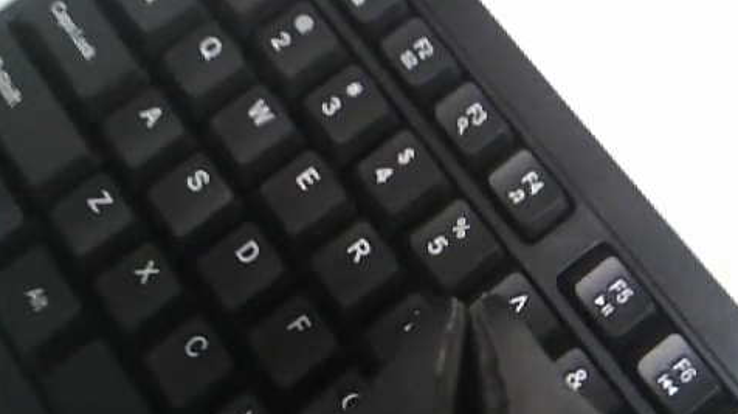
distance left right from fingers to the keyboard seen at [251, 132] in inches?
=> 2 inches to the left
how far do the fingers have to go forward to get to the keyboard
[inches]
=> about 2 inches
From the gripper's perspective, how far above or below its aim is the keyboard in inches?
=> 1 inch up
